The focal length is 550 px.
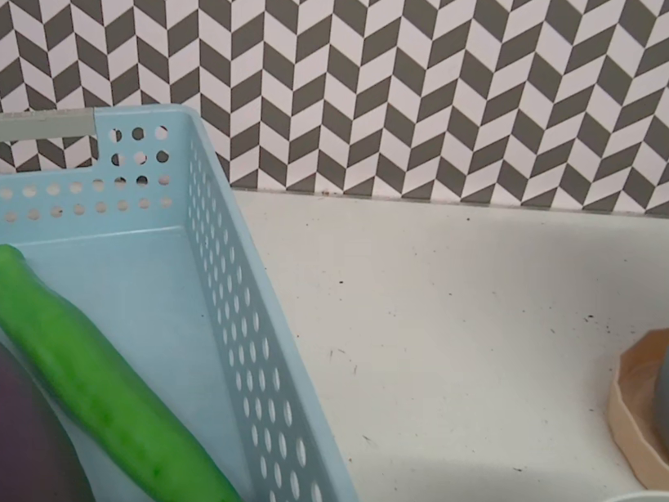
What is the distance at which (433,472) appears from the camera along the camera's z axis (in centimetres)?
27.6

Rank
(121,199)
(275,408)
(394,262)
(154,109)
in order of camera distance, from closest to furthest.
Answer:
(275,408), (154,109), (121,199), (394,262)

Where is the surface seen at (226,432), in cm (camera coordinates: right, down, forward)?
(-5.4, 8.4, 26.4)

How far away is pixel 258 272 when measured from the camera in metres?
0.23

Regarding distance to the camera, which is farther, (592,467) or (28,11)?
(28,11)

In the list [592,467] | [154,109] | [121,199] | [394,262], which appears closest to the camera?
[592,467]

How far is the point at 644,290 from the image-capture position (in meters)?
0.42

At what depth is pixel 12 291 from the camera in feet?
0.90

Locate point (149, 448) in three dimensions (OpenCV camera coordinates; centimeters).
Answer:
(-7.7, 7.8, 21.8)

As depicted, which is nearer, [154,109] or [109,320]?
[109,320]

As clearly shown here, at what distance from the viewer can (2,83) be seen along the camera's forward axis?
411 millimetres

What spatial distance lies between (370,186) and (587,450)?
0.830 ft

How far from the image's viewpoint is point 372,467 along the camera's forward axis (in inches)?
10.70

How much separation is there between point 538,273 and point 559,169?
0.11 metres

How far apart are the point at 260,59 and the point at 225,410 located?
263 millimetres

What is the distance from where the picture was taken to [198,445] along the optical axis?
0.22 meters

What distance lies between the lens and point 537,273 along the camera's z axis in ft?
1.39

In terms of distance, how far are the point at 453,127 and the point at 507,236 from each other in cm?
8.9

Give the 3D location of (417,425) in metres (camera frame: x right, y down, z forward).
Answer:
(0.038, 0.082, 0.296)

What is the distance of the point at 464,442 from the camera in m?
0.29

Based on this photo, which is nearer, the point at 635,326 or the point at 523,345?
the point at 523,345

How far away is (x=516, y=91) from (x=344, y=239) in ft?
0.56

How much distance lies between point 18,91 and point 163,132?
17.5 centimetres
